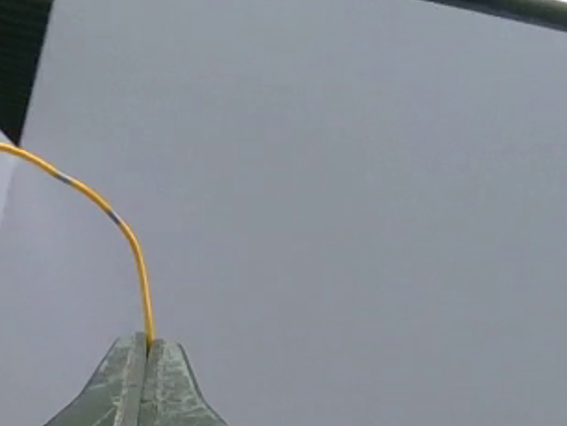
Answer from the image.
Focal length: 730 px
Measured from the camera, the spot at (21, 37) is 2418 mm away.
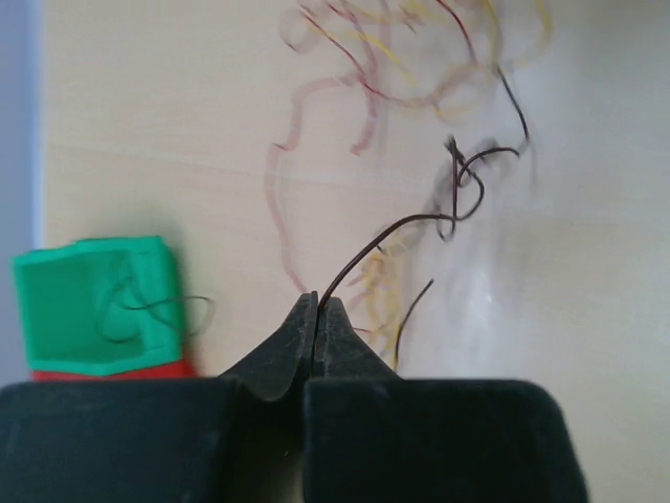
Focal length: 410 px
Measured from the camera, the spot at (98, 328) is 480 mm away.
